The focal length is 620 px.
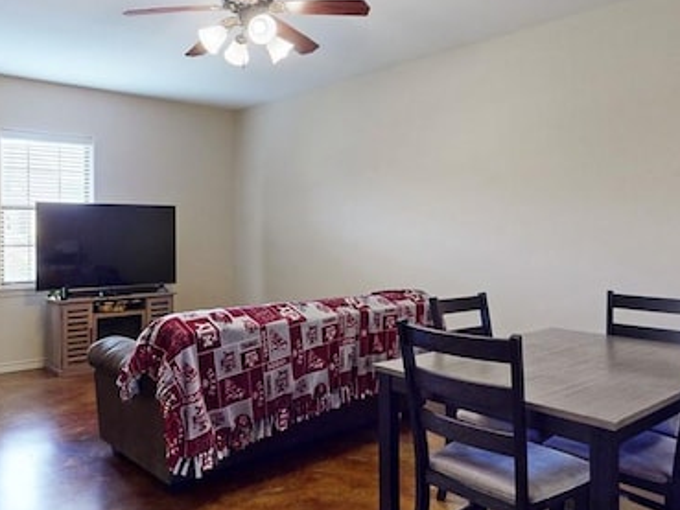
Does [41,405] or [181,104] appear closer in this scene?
[41,405]

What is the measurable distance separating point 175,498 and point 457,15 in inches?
128

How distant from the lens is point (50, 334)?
5.17 meters

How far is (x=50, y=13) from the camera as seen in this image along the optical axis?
3618 mm

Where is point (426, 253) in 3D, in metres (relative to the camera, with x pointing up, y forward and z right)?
(0.01, 4.90, 0.65)

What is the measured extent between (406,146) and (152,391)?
3.04 meters

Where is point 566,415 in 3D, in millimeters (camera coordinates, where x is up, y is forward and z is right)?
(-463, 1866, 640)

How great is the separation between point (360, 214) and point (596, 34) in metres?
2.17

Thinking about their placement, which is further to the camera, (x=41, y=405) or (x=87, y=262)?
(x=87, y=262)

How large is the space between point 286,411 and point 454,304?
3.22ft

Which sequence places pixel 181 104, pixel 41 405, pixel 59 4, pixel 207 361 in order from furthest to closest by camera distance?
pixel 181 104 > pixel 41 405 > pixel 59 4 > pixel 207 361

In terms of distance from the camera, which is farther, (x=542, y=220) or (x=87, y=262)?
(x=87, y=262)

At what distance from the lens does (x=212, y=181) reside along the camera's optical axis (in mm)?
6538

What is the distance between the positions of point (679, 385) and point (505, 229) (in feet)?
7.65

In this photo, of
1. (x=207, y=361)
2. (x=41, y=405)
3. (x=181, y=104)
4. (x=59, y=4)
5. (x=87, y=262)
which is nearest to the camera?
(x=207, y=361)

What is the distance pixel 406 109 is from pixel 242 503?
336 centimetres

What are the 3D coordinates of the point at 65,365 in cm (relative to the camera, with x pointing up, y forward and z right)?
(-95, 500, -235)

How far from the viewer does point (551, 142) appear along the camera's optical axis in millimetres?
4212

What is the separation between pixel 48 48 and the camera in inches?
169

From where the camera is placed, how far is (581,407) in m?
1.90

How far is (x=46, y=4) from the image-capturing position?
3477mm

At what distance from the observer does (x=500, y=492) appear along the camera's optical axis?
1993mm

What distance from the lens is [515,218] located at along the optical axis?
4.40 m
